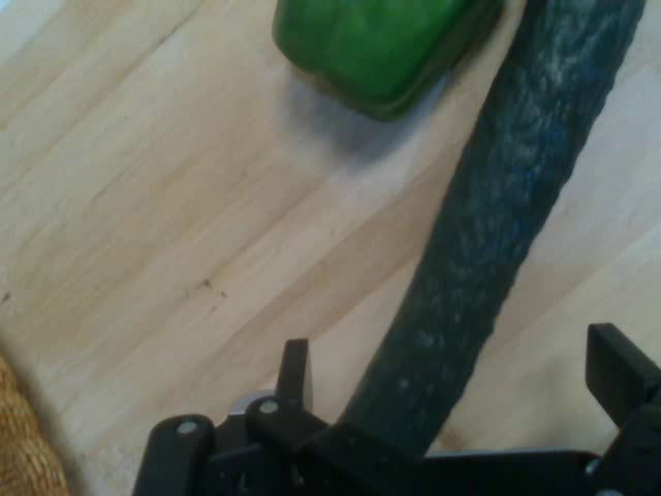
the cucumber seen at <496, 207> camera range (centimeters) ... 19.2
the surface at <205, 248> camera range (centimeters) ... 25.9
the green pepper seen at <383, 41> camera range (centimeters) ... 19.3
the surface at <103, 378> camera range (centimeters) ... 26.4
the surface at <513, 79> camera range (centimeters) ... 19.7
